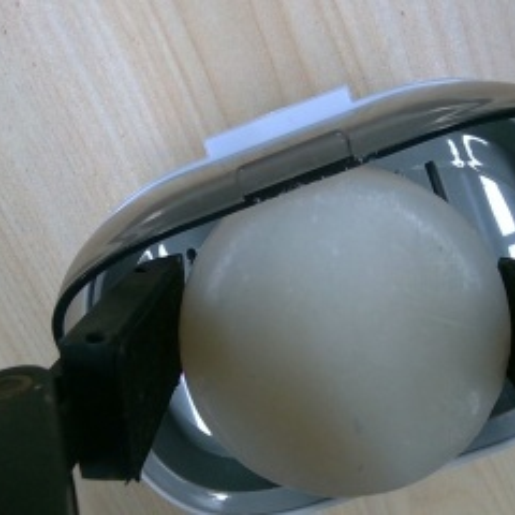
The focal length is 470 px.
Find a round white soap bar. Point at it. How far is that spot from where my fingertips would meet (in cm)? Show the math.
Where the fingertips would meet: pixel (334, 284), depth ≈ 11.2 cm
Round white soap bar: pixel (346, 318), depth ≈ 7.7 cm
Ahead = object depth - fingertip depth = 7.7 - 11.2 = -3.5 cm
Right of the fingertips ≈ -0.1 cm
Down from the fingertips ≈ 0.4 cm
Distance = √(ahead² + right² + down²) = √((-3.5)² + (-0.1)² + 0.4²) = 3.5 cm
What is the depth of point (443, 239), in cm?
7.7
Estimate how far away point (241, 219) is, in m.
0.08
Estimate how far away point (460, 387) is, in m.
0.08
